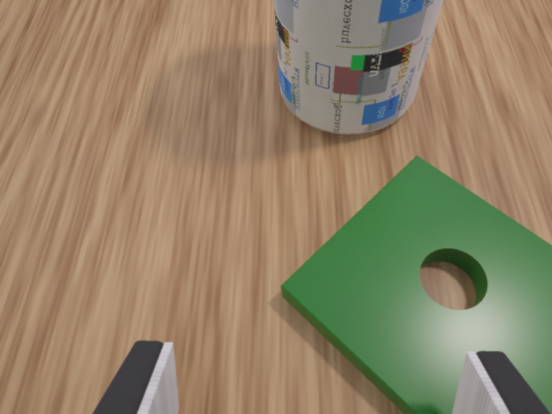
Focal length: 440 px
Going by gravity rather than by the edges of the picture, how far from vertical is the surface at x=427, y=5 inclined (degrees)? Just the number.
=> 0
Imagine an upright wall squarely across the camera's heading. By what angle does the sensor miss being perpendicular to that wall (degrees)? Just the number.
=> 31
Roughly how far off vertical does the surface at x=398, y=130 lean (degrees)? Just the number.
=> 90
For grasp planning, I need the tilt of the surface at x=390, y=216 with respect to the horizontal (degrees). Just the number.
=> 0
